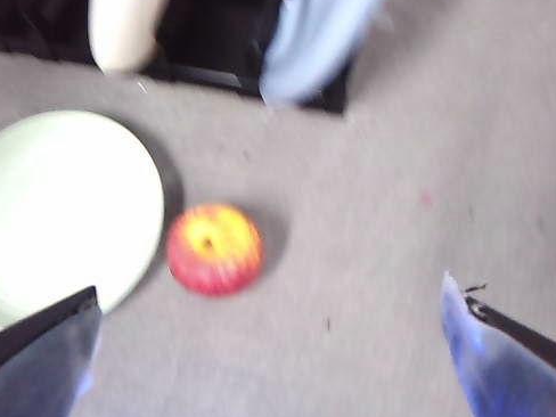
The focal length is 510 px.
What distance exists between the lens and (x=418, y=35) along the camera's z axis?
1.546 ft

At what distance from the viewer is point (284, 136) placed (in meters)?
0.460

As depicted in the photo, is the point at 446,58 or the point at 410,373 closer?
the point at 410,373

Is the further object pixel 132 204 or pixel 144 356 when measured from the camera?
pixel 132 204

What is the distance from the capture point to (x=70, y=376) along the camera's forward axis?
11.0cm

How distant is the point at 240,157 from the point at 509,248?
234 mm

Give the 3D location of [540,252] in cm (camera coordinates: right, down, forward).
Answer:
(20.3, 3.4, 40.1)

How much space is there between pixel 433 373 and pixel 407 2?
1.085 feet

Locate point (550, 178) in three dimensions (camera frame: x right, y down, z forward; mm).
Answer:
(220, -24, 418)

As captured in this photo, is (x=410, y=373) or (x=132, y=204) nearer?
(x=410, y=373)

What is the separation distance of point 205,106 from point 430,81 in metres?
0.205

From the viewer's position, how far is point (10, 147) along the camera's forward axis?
1.541 feet

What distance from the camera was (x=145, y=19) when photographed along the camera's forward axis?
37.7 centimetres

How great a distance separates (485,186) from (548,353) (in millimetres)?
349

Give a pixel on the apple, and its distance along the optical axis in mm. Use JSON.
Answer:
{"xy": [215, 250], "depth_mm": 377}

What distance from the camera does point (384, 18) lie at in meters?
0.481

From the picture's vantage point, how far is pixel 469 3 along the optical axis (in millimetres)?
474

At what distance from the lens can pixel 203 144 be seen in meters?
0.468
